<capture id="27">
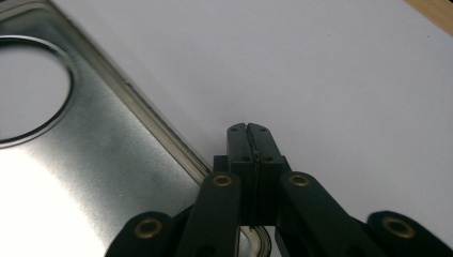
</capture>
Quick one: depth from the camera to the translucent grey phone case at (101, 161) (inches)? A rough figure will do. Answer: 3 inches
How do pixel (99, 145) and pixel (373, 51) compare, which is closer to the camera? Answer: Pixel (99, 145)
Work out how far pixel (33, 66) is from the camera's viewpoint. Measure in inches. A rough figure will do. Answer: 4 inches
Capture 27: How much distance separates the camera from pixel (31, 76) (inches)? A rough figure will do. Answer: 4 inches
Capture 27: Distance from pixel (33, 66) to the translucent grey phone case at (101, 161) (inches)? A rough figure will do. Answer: 2 inches
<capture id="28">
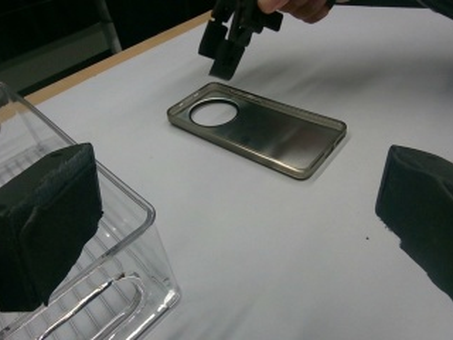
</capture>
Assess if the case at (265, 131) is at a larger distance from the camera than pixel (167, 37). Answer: No
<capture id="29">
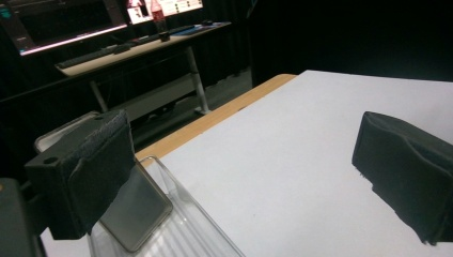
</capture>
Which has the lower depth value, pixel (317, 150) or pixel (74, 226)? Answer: Pixel (74, 226)
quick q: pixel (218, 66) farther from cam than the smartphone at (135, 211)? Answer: Yes
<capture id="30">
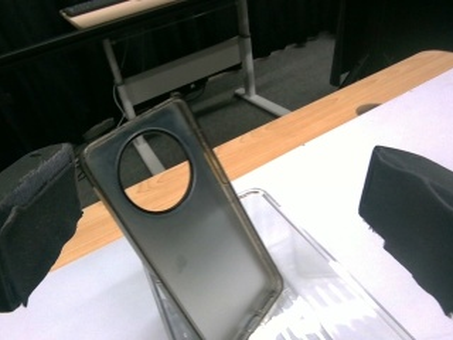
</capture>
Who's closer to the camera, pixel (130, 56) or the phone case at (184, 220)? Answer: The phone case at (184, 220)
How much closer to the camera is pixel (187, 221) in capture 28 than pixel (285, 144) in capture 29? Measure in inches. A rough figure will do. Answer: 7 inches
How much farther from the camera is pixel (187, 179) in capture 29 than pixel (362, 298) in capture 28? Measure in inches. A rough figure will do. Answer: 8 inches
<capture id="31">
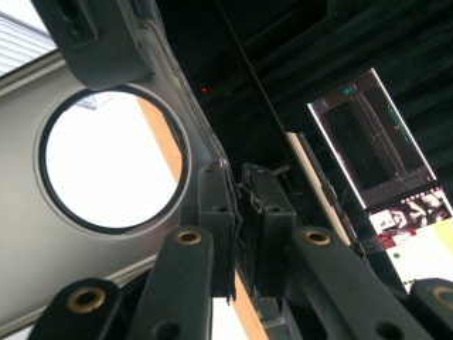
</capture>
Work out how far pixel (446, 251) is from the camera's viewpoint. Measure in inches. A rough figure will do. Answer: 59 inches
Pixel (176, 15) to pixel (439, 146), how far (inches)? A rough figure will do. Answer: 59 inches
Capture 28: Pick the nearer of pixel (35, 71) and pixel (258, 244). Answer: Pixel (258, 244)
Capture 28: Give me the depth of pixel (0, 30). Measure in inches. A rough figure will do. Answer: 59 inches
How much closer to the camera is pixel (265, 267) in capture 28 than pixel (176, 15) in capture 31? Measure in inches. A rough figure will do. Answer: 46 inches
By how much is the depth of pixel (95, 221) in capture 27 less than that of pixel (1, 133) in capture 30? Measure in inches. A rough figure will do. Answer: 42 inches
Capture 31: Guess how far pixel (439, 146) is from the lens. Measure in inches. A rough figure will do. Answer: 67 inches
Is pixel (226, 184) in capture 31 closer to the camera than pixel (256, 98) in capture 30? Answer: Yes
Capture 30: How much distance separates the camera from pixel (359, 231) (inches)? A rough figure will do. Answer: 11 inches
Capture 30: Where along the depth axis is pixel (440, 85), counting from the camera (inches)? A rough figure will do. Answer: 18 inches
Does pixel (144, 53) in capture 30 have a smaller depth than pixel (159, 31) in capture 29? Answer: No
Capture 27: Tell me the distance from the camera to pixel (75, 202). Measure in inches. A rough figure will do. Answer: 3 inches
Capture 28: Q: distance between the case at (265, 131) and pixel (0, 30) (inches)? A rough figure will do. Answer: 71 inches
